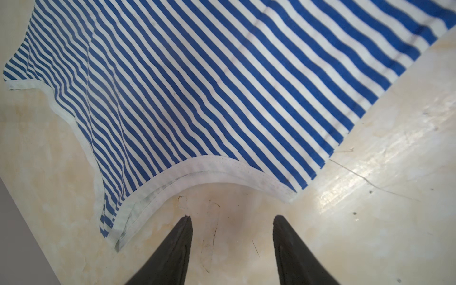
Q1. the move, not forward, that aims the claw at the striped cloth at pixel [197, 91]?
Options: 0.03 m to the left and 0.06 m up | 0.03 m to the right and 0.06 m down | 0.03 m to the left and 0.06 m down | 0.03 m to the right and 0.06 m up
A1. 0.03 m to the left and 0.06 m up

